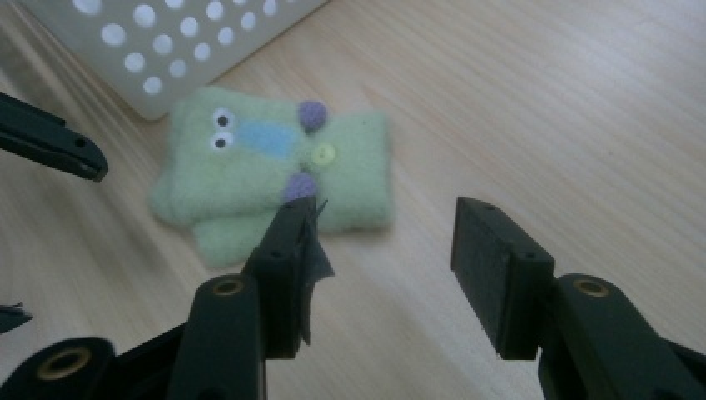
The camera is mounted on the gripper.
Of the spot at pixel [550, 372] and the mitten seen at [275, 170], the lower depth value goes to the spot at pixel [550, 372].
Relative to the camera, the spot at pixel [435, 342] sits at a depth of 0.15 m.
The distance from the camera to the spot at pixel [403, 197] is 0.17 m.
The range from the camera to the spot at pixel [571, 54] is 0.20 m.
